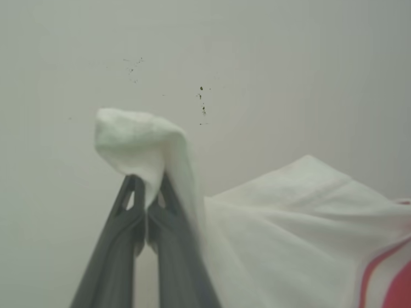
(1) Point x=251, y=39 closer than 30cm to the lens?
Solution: no
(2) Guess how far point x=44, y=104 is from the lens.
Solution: Somewhere near 34.3cm.
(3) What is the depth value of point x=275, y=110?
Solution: I'd say 48.5cm.
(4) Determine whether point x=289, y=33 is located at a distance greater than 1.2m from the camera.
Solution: no
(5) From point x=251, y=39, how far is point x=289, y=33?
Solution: Roughly 7.1cm in a straight line.
